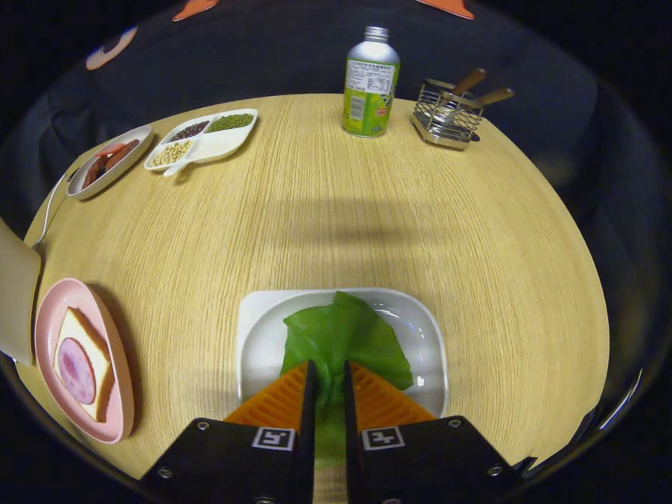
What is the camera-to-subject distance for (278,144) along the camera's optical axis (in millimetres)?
282

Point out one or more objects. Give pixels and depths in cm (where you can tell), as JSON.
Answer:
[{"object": "pink plate", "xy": [52, 317]}, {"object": "wooden table", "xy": [331, 213], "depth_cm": 21.4}, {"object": "leafy greens", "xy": [342, 339]}, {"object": "green bottle", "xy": [370, 83]}, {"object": "white cord", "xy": [47, 213]}, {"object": "cream toaster", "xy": [7, 287]}]

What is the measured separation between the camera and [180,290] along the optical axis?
0.17 meters

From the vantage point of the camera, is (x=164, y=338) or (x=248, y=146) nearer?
(x=164, y=338)

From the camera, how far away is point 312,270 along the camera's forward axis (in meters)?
0.18

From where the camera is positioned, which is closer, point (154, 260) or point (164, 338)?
point (164, 338)

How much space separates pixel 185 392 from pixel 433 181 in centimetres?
32.3

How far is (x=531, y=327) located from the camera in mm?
150

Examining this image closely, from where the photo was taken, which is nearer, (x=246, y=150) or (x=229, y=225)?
(x=229, y=225)

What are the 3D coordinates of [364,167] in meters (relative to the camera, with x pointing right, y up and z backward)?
(0.031, 0.107, -0.253)

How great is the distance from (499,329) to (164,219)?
34.0 cm

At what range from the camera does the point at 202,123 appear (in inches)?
12.82

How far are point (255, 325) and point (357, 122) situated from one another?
0.940ft

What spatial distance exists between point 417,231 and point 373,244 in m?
0.04

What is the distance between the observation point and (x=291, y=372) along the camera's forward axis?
0.392ft

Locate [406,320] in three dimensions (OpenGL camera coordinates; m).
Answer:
(0.049, -0.053, -0.157)

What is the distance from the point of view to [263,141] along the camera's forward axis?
29.0 centimetres

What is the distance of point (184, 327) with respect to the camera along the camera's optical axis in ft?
0.51
